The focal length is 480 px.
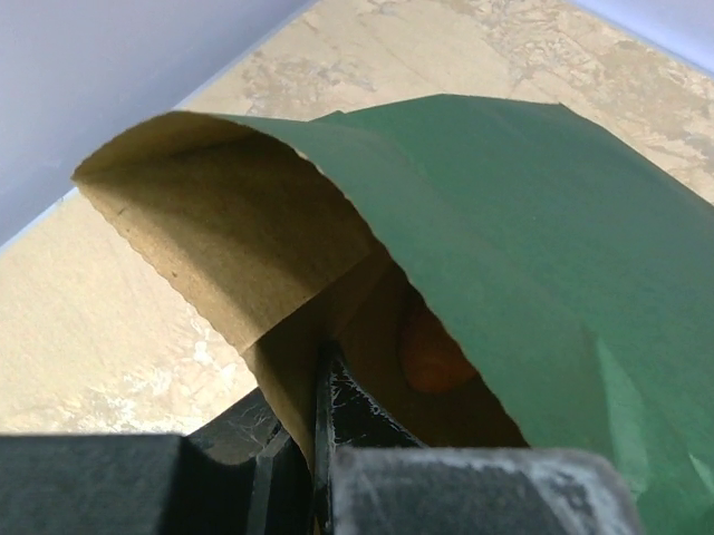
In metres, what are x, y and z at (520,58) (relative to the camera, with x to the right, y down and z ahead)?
(0.160, -0.205, 0.476)

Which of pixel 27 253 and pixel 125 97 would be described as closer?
pixel 27 253

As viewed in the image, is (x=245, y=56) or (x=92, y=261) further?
(x=245, y=56)

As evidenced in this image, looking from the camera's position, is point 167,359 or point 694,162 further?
point 694,162

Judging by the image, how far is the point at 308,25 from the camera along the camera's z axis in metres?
0.492

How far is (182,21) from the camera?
44.3 centimetres

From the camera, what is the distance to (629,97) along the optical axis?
458mm

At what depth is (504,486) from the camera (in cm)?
3.2

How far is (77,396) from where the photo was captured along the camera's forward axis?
0.341 meters

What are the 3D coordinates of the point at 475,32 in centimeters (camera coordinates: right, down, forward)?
(11.9, -23.7, 48.9)

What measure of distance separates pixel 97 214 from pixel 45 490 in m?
0.426

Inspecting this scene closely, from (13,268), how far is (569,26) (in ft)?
1.858

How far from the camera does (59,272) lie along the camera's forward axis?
1.245 feet

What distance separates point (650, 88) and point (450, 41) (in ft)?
0.642

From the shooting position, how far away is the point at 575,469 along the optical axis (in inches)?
1.29

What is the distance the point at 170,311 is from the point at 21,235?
0.502 ft

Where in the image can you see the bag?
(589, 256)

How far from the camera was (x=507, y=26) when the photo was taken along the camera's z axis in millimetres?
493

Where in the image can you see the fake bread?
(432, 351)
